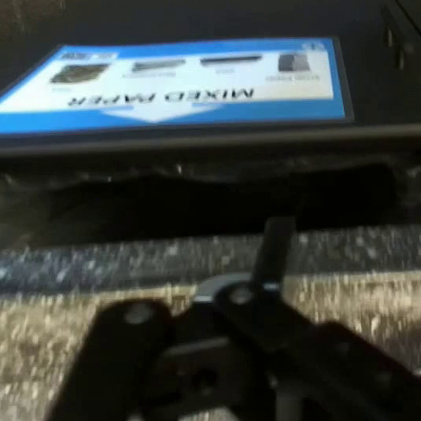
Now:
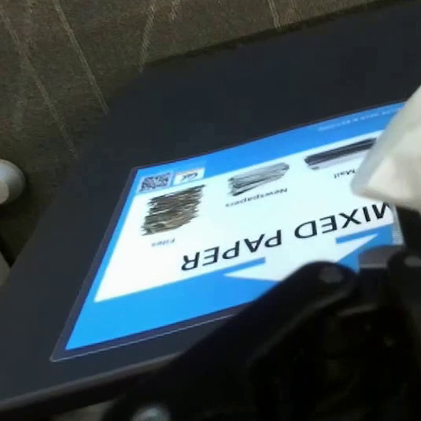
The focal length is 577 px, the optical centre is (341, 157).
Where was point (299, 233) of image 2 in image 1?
[168, 97]
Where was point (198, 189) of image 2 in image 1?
[107, 65]
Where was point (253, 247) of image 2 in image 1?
[129, 100]
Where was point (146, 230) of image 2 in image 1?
[52, 80]
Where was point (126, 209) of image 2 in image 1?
[43, 66]
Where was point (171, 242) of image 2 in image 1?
[67, 90]
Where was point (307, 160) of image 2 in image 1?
[201, 60]
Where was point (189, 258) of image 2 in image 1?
[76, 99]
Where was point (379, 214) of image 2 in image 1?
[235, 95]
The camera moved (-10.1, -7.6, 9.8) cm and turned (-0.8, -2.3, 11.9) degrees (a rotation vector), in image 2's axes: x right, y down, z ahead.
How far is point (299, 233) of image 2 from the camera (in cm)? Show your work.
Match in image 1: (168, 97)
Lens distortion: small
Corrected for the turn = (168, 97) rotated by (0.8, 2.3, -11.9) degrees = (183, 124)
Parallax in x = 183 − 299 = -116 px
Pixels from centre = 183 − 341 = -158 px
Depth = (focal length × move right − pixels from centre × move ahead) / parallax = (577 × (-10.1) − (-158) × 9.8) / (-116) = (-5827.7 − (-1548.4)) / (-116) = -4279.3 / (-116) = 36.9 cm
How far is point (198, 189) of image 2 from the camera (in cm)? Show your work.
Match in image 1: (107, 65)
Lens distortion: small
Corrected for the turn = (107, 65) rotated by (0.8, 2.3, -11.9) degrees = (119, 106)
Parallax in y = 106 − 189 = -83 px
Pixels from centre = 106 − 157 = -51 px
Depth = (focal length × move down − pixels from centre × move ahead) / parallax = (577 × (-7.6) − (-51) × 9.8) / (-83) = (-4385.2 − (-499.8)) / (-83) = -3885.4 / (-83) = 46.8 cm
